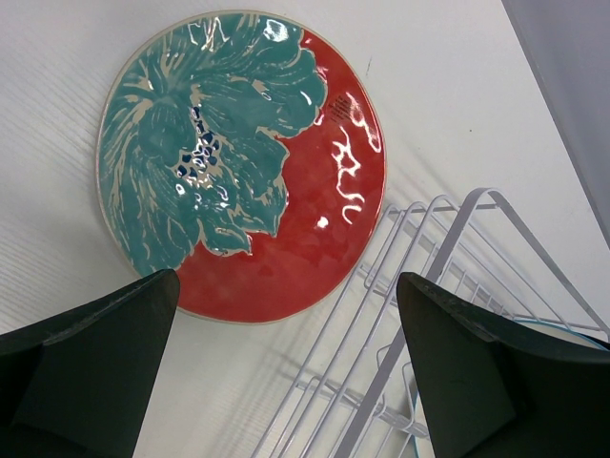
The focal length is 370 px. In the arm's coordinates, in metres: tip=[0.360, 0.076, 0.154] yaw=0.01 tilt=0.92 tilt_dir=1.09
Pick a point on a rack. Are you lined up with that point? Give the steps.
Rack: at (365, 415)
Spot straight below the gripper: (197, 242)
Error right in the image ≈ 0.067 m
Error up in the image ≈ -0.097 m
Image right, in the arm's axes = (cos(yaw), sin(yaw)) = (cos(0.01), sin(0.01)) = (1.000, 0.010)
Image up, in the arm's axes = (-sin(yaw), cos(yaw)) = (-0.010, 1.000)
Move = error right × image right + error up × image up = 0.067 × (1.000, 0.010) + (-0.097) × (-0.010, 1.000) = (0.068, -0.096) m
Goal = tip + move = (0.360, 0.076) + (0.068, -0.096) = (0.428, -0.020) m
Distance to move = √(0.068² + (-0.096)²) = 0.118 m
Lined up (within 0.02 m)? 0.118 ≥ 0.02, so no
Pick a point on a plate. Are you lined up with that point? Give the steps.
Plate: at (242, 153)
Spot straight below the gripper: (197, 242)
Error right in the image ≈ 0.033 m
Error up in the image ≈ 0.062 m
Image right, in the arm's axes = (cos(yaw), sin(yaw)) = (cos(0.01), sin(0.01)) = (1.000, 0.010)
Image up, in the arm's axes = (-sin(yaw), cos(yaw)) = (-0.010, 1.000)
Move = error right × image right + error up × image up = 0.033 × (1.000, 0.010) + 0.062 × (-0.010, 1.000) = (0.032, 0.062) m
Goal = tip + move = (0.360, 0.076) + (0.032, 0.062) = (0.392, 0.138) m
Distance to move = √(0.032² + 0.062²) = 0.070 m
Lined up (within 0.02 m)? 0.070 ≥ 0.02, so no
